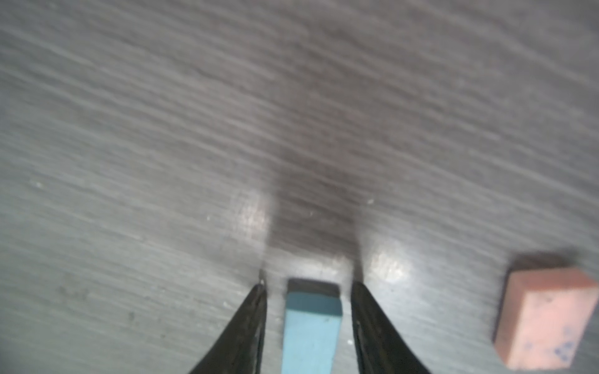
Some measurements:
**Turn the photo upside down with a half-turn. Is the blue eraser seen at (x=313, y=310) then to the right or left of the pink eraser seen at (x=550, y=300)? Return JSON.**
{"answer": "right"}

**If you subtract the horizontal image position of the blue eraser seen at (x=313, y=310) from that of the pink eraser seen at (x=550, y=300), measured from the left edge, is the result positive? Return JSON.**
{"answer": "yes"}

